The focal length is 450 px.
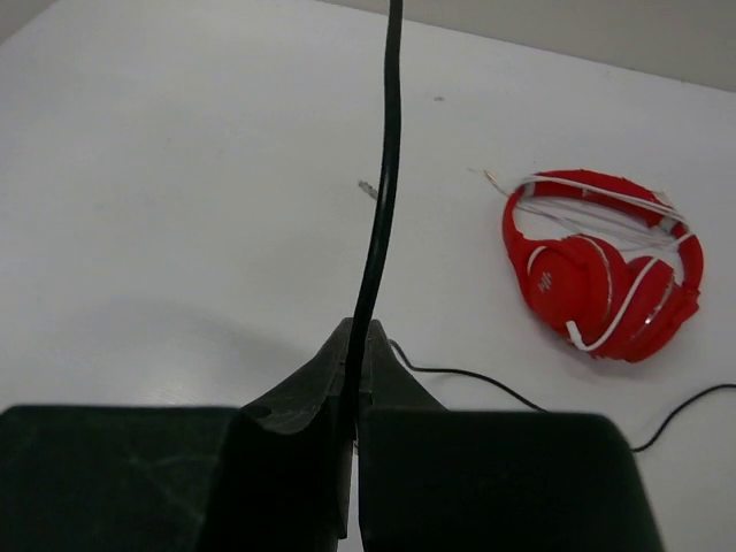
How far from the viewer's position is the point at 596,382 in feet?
1.234

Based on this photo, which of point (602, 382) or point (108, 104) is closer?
point (602, 382)

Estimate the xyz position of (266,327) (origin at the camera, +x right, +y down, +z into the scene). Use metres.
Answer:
(-0.098, 0.048, 0.396)

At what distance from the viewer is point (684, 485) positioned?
337 mm

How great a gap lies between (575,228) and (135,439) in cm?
47.5

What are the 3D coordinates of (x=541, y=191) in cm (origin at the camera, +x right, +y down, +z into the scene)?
(16.7, -8.3, 46.2)

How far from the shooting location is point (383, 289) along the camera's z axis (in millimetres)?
416

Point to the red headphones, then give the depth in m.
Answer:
(604, 270), 0.340 m

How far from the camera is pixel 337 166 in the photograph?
1.612 feet

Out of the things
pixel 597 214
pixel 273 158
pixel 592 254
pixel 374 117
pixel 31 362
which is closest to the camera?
pixel 592 254

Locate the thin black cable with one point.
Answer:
(385,151)

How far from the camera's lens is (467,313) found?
406 millimetres

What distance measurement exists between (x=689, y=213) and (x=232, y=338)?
47.3cm

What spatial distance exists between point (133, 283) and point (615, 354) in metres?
0.418

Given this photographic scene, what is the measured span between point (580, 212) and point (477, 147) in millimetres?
132

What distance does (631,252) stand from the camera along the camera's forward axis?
1.436 feet

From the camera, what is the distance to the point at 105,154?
495mm

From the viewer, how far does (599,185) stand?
44.7 centimetres

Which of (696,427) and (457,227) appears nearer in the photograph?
(696,427)
